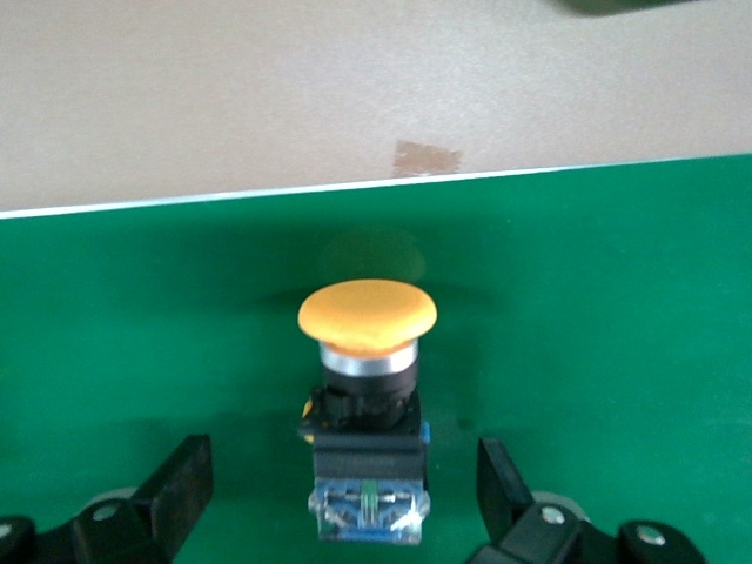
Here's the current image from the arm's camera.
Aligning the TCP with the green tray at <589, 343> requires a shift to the right.
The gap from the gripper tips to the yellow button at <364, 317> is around 61 millimeters.
